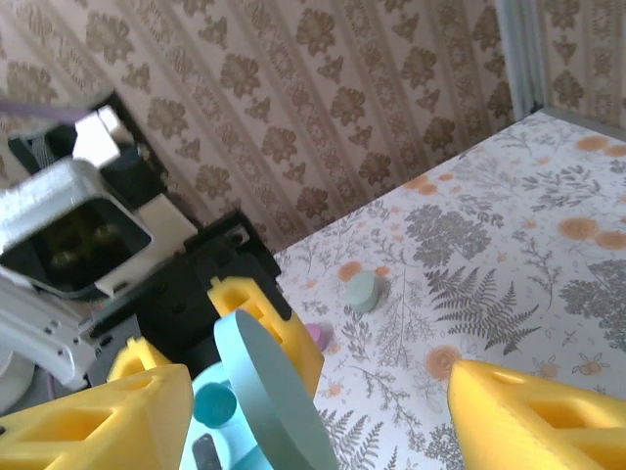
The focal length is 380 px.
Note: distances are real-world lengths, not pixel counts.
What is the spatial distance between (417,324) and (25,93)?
0.66m

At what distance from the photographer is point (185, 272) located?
177mm

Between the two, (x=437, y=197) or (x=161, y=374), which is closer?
(x=161, y=374)

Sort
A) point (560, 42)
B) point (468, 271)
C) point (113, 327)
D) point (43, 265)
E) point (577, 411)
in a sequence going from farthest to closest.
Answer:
point (560, 42) → point (468, 271) → point (113, 327) → point (43, 265) → point (577, 411)

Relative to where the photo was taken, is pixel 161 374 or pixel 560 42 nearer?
pixel 161 374

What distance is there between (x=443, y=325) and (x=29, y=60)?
2.249 feet

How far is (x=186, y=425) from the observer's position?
91 mm

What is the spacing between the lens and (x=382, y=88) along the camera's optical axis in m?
0.68

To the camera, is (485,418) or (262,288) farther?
(262,288)

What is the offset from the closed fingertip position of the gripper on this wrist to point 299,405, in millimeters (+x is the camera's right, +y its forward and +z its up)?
(-6, 19, -15)

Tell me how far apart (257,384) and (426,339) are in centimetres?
38.7

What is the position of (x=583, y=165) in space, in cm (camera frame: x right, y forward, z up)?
(37.9, 53.5, 9.7)

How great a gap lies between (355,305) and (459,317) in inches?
5.16

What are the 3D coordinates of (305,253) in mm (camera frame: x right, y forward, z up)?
(-18, 682, -33)

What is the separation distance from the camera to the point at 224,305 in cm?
15.8

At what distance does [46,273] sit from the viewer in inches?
5.41

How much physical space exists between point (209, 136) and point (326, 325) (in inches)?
15.02

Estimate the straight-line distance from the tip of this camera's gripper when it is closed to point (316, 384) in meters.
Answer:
0.07

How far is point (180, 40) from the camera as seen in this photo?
583 mm

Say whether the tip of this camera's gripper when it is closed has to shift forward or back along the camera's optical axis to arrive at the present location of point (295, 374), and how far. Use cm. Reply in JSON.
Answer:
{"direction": "forward", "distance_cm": 3.3}

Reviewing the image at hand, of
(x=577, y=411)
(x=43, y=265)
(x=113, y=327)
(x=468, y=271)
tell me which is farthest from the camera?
(x=468, y=271)

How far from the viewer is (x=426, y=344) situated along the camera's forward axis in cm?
44.1

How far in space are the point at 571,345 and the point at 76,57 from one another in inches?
29.14

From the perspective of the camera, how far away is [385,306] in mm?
510

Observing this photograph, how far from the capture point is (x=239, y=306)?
15.9cm

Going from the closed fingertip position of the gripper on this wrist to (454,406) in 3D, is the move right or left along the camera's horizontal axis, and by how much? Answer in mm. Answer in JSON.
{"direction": "right", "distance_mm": 32}

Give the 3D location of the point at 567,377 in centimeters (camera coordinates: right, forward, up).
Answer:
(23.3, 35.0, -13.2)
